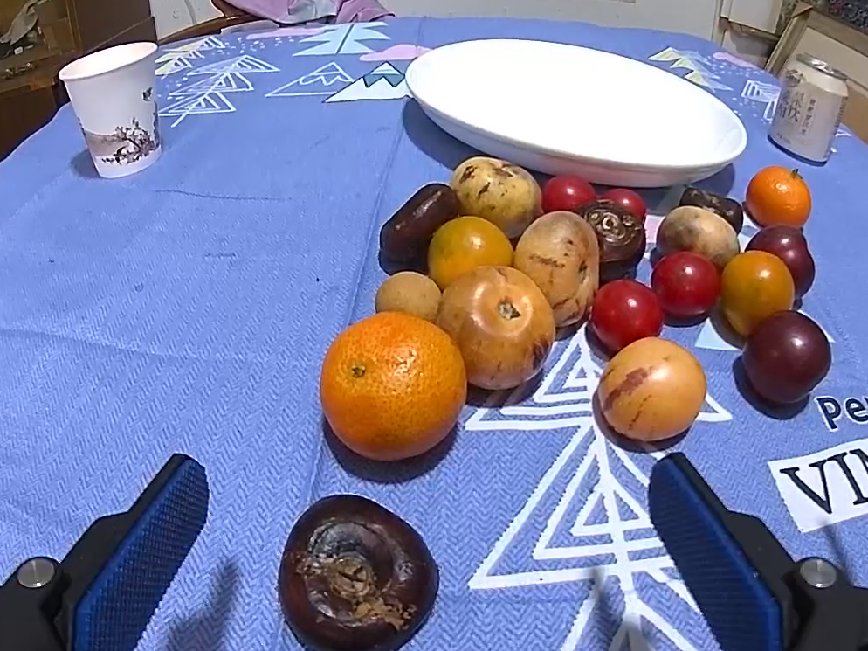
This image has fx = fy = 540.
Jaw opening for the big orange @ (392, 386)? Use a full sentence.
Width-wise, the big orange @ (392, 386) comes in at 0.045m.
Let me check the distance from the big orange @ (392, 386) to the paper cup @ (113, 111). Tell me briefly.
Straight-line distance, the big orange @ (392, 386) to the paper cup @ (113, 111): 0.287m.
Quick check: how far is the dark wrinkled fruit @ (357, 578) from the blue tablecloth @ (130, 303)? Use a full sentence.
The distance from the dark wrinkled fruit @ (357, 578) to the blue tablecloth @ (130, 303) is 0.175m.
